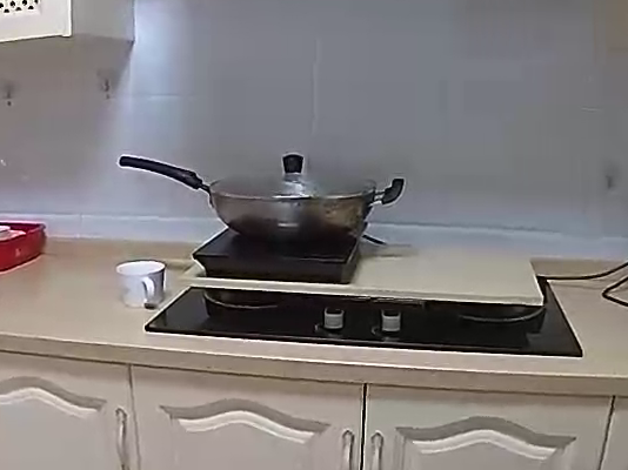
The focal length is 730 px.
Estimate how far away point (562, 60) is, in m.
1.418
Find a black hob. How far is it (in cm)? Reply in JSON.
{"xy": [213, 315], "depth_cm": 132.1}
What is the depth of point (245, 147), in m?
1.639
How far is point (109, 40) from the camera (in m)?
1.520
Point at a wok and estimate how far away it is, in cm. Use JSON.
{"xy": [292, 208], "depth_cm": 126.8}
